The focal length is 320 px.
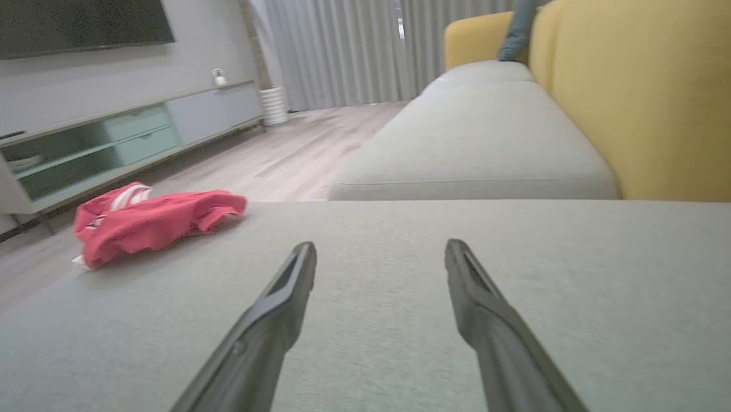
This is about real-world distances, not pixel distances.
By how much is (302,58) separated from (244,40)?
0.76 meters

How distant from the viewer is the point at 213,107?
269.7 centimetres

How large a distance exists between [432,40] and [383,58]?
56.7 cm

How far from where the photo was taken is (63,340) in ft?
1.02

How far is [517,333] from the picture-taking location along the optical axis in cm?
6.9

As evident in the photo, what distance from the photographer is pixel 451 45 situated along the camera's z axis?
2626mm

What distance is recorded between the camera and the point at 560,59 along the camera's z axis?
121.0 centimetres

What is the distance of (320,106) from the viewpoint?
4.22 meters

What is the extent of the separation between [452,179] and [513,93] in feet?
2.29

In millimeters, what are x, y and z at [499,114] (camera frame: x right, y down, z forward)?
(356, -242, 861)

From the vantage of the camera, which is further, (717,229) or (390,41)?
(390,41)

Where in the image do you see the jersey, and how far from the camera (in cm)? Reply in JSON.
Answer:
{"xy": [146, 222], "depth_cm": 40.4}

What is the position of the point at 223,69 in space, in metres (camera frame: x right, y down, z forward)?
(-1.347, -1.296, 3.160)

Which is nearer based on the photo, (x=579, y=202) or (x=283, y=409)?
(x=283, y=409)

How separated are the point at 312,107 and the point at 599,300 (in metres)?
4.34

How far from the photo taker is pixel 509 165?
588mm

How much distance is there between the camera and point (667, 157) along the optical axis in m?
0.45

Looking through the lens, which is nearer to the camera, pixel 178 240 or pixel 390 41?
pixel 178 240
